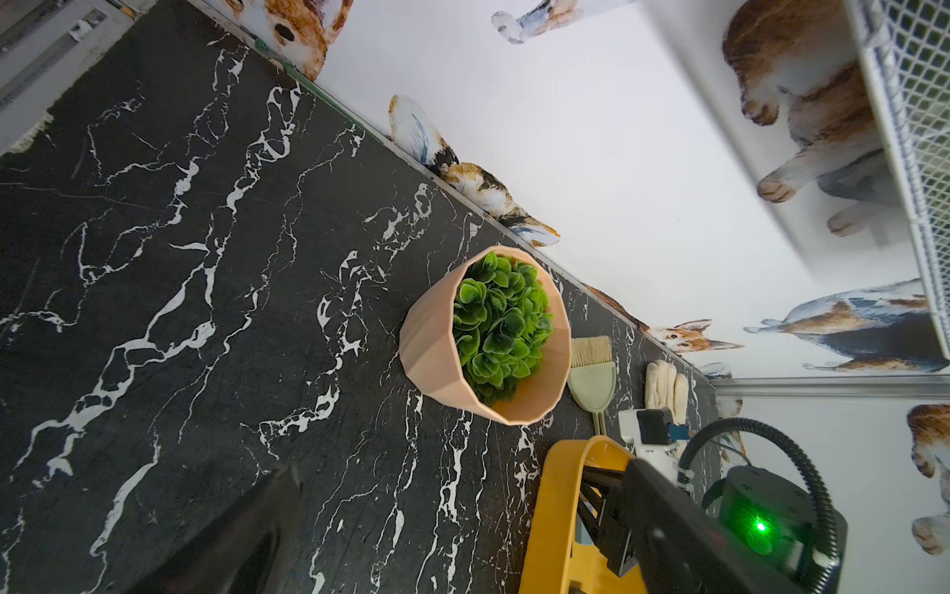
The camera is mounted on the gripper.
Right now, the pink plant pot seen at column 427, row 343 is 17.0 cm from the gripper tips.
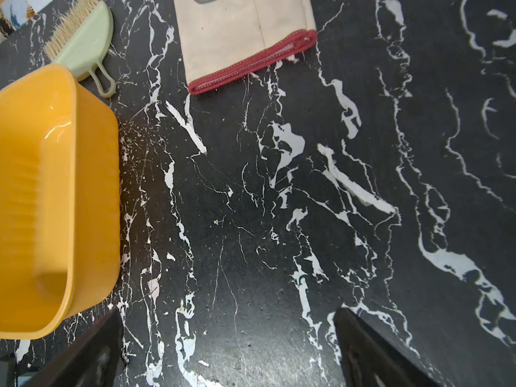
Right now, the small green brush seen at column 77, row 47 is 39.0 cm from the gripper tips.
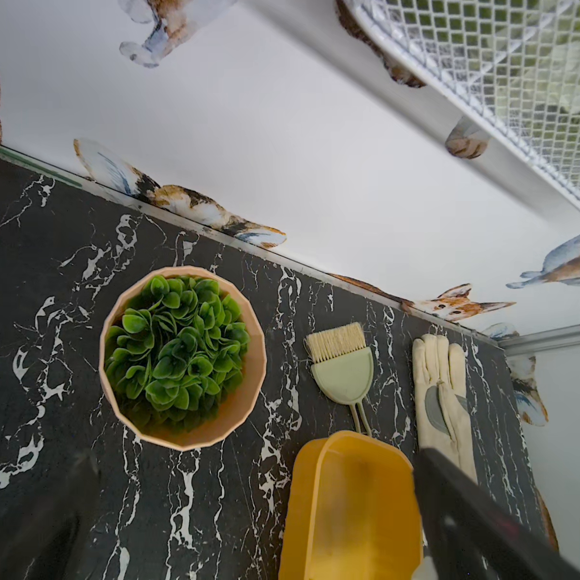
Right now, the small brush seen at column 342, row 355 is 41.0 cm from the gripper tips.
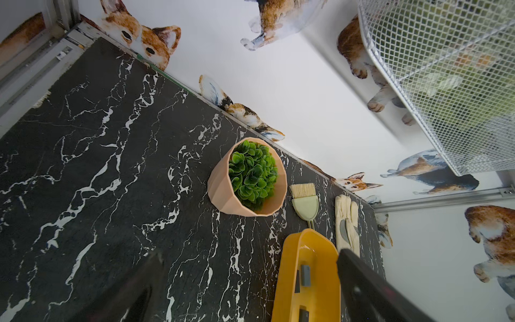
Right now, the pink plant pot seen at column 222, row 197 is 22.6 cm from the gripper tips.
